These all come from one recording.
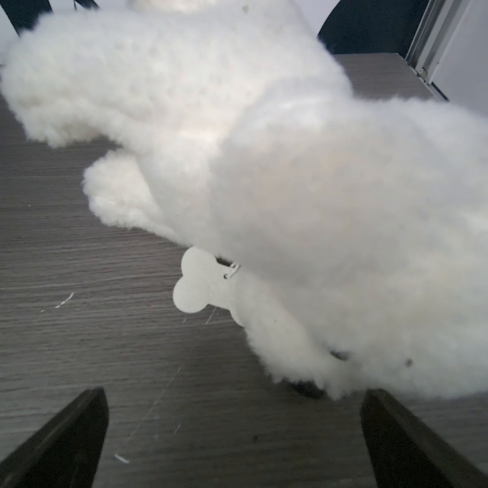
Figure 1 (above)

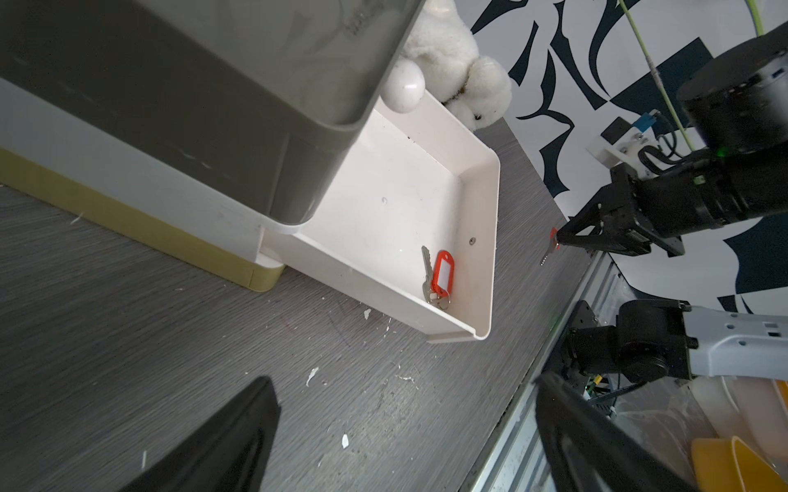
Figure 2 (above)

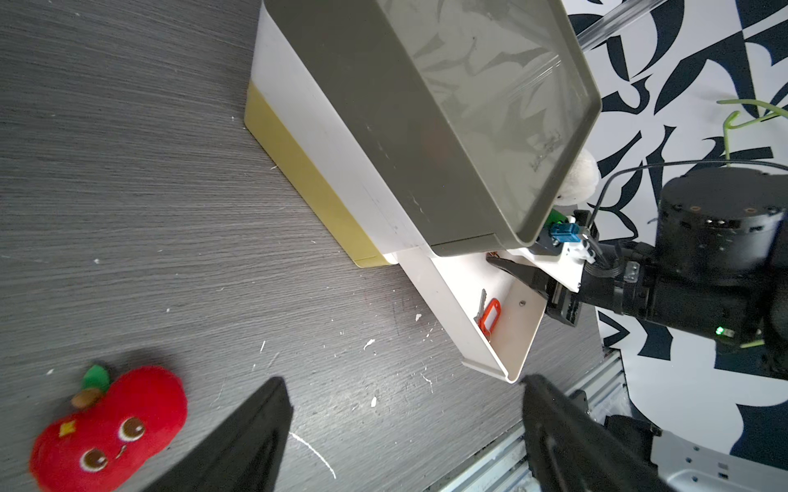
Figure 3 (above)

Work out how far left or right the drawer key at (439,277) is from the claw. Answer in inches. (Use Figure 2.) Close to 1.5 inches right.
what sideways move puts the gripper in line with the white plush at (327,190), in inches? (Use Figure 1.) Roughly 0.8 inches right.
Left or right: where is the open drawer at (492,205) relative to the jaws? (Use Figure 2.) Right, I think.
